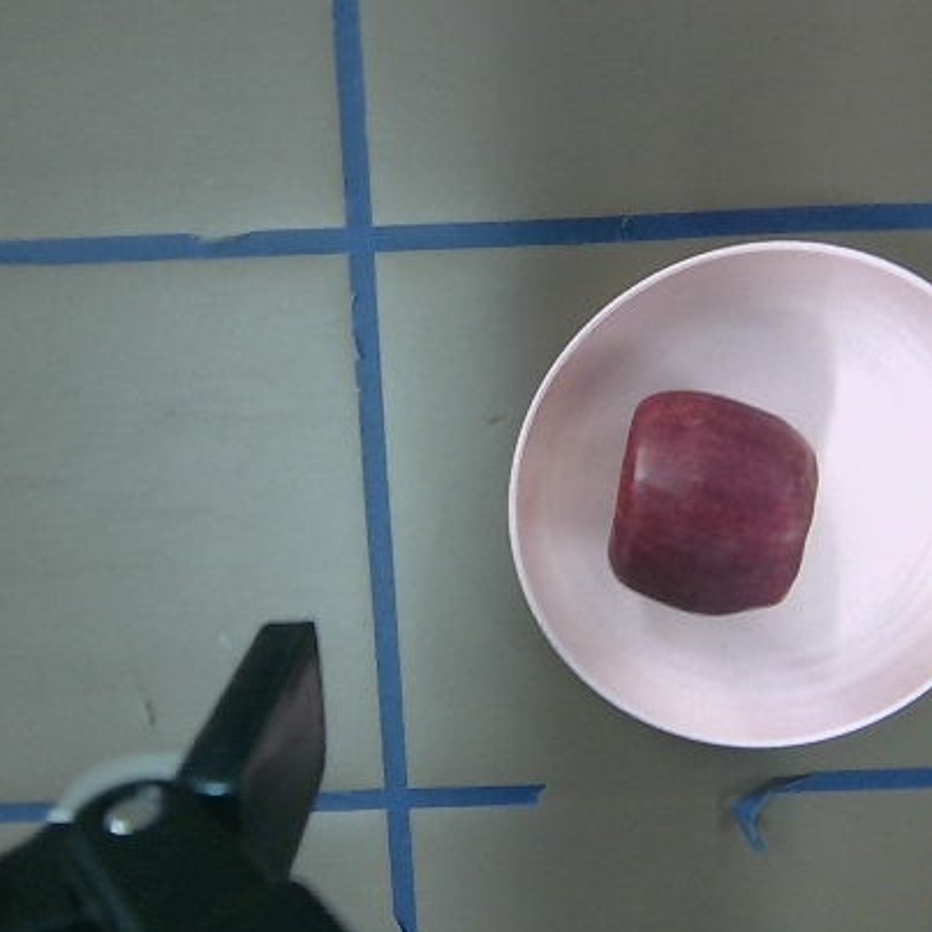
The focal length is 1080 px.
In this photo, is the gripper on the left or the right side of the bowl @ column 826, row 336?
left

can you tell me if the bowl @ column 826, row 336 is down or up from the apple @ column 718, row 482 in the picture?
up

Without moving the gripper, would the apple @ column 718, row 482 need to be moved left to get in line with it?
yes

